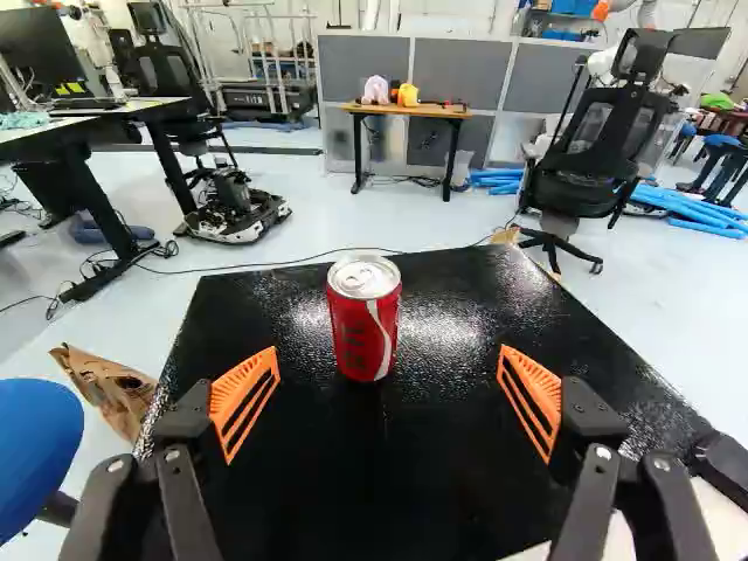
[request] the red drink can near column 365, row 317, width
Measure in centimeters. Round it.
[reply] about 5 cm
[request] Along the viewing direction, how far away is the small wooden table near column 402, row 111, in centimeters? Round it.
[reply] about 211 cm
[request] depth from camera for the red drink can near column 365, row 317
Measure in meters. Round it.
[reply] about 0.21 m
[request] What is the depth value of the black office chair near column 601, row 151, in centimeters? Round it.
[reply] about 133 cm
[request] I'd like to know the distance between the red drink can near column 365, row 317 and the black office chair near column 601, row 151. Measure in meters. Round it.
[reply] about 1.70 m
